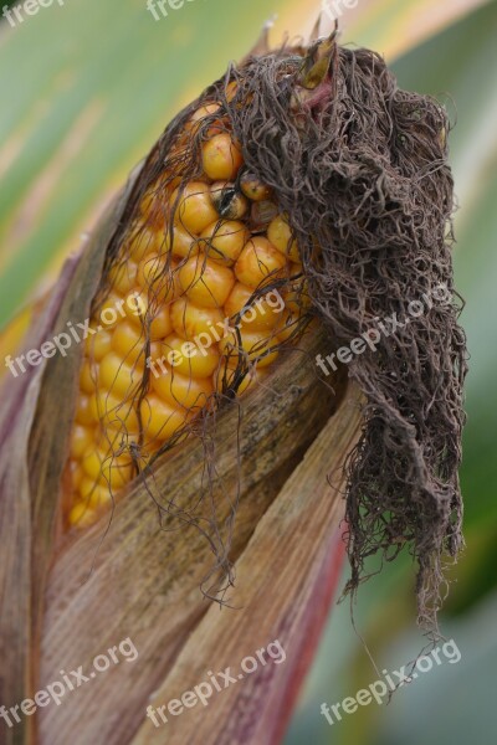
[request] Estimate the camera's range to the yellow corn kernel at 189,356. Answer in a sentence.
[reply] It's roughly 180 mm from the lens.
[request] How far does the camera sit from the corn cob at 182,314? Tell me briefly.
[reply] Around 179 mm.
